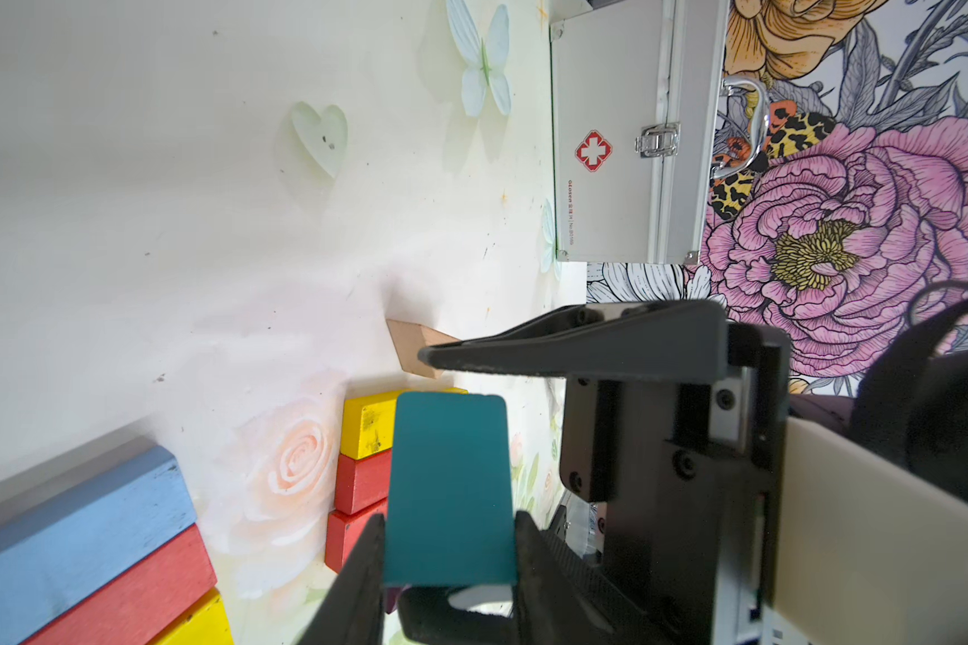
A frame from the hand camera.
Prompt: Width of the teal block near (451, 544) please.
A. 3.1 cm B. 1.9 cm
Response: A.

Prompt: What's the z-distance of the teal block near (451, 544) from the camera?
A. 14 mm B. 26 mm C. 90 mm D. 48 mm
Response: C.

